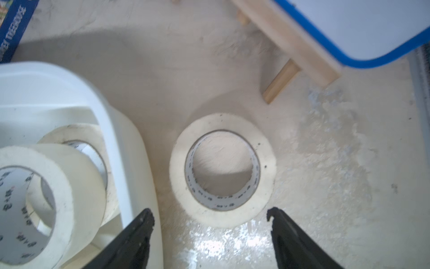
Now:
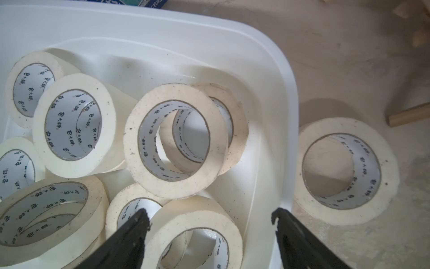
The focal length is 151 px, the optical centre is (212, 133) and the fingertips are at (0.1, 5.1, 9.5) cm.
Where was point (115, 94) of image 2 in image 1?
out of view
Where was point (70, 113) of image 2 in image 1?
out of view
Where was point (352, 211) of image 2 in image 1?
[244, 206]
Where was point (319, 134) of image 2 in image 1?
[192, 140]
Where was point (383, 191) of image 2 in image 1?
[265, 175]
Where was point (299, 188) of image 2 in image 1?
[188, 204]
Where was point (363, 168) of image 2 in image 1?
[252, 155]
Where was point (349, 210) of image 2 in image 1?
[241, 207]
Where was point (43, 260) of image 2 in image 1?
out of view
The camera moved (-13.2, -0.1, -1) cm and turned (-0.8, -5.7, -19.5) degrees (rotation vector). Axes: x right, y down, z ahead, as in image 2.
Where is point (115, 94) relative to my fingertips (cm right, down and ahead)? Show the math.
Same point in image 1: out of view, so can't triangulate
Estimated depth ~ 18.7 cm
Right of the camera ~ -12.1 cm
Down from the camera ~ -4.5 cm
From the fingertips = (right, down, depth) - fingertips = (-12.1, -4.5, 18.7) - (0.1, 5.1, 9.5) = (-12.2, -9.6, 9.2) cm
Between the fingers? no
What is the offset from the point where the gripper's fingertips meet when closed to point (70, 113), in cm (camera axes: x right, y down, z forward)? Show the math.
Same point in image 1: out of view, so can't triangulate
Estimated depth ~ 21.0 cm
Right of the camera ~ -19.8 cm
Down from the camera ~ -2.6 cm
From the fingertips = (right, down, depth) - fingertips = (-19.8, -2.6, 21.0) - (0.1, 5.1, 9.5) = (-19.9, -7.7, 11.5) cm
Between the fingers? no
